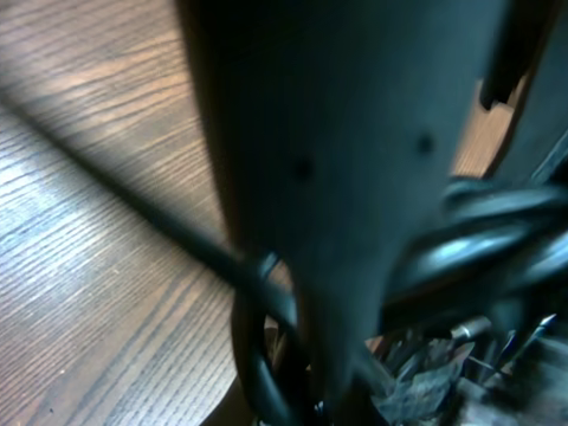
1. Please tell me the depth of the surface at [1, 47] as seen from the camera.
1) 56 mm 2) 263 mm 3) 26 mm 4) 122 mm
2)
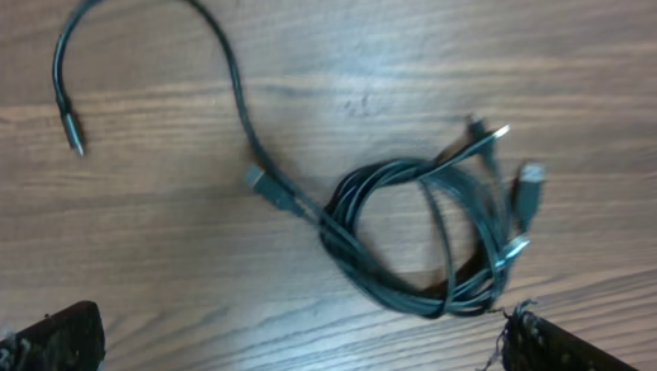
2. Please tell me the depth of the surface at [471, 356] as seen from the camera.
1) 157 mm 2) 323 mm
2)
